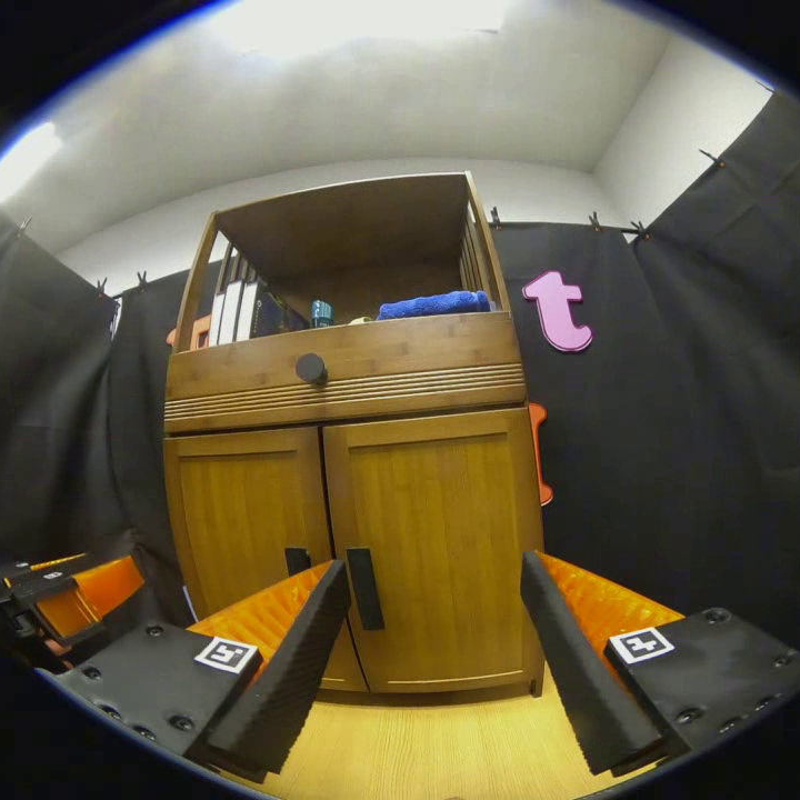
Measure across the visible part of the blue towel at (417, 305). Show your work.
True size ~ 17.7 cm
Endpoints: (379, 309), (486, 299)
Size in the image = sqrt((486 - 379)**2 + (309 - 299)**2) = 107 px
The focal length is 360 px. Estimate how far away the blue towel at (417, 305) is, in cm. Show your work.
Distance from the camera = focal length * true size / size in the image = 360 * 17.7 / 107 = 59.6 cm
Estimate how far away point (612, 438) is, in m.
0.942
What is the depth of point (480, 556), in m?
0.432
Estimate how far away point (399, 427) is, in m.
0.473
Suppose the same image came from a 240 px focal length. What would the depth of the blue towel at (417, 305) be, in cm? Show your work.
Distance from the camera = focal length * true size / size in the image = 240 * 17.7 / 107 = 39.7 cm
